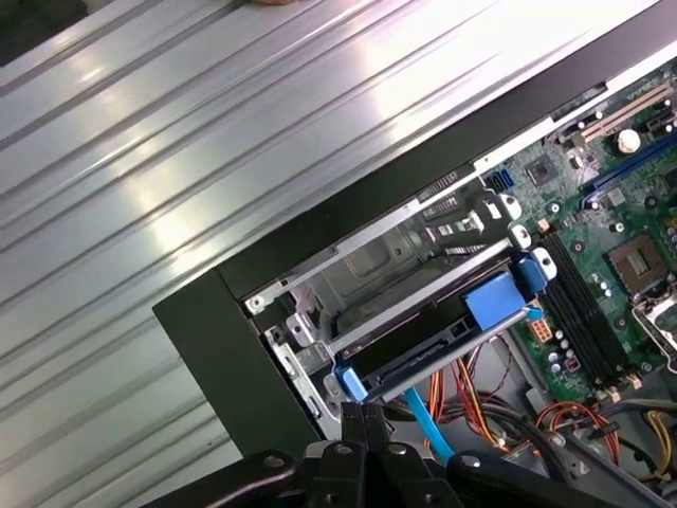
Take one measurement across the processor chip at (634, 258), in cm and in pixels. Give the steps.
Actual size ≈ 4.3 cm
Opposite edges: (626, 242), (650, 286)
Size in the image = √((650 - 626)² + (286 - 242)²) = 50 px
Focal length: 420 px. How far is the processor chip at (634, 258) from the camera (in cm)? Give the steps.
Depth = focal length · actual size / size in the image = 420 · 4.3 / 50 = 36.1 cm
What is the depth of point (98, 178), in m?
0.362
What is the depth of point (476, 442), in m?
0.366
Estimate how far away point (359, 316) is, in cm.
26.2
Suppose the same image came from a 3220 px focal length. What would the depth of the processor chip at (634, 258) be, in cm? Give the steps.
Depth = focal length · actual size / size in the image = 3220 · 4.3 / 50 = 276.9 cm
